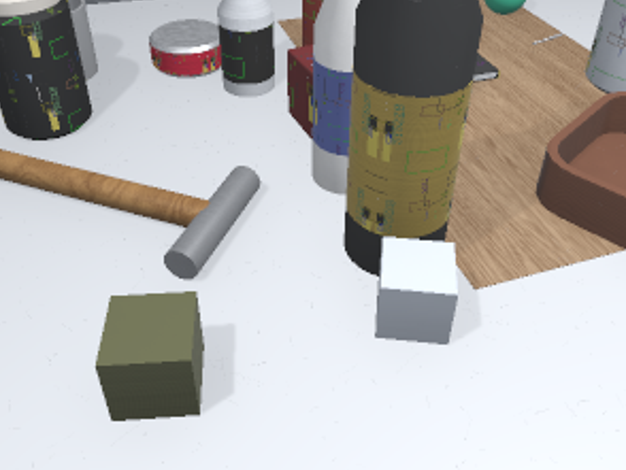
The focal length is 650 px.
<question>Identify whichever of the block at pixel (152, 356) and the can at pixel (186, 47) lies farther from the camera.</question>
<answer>The can</answer>
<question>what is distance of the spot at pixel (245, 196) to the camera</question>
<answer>0.518 m</answer>
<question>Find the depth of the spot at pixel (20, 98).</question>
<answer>0.571 m</answer>
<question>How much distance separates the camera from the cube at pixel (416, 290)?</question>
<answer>0.403 m</answer>
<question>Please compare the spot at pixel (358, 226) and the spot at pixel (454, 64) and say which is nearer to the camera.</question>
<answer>The spot at pixel (454, 64)</answer>
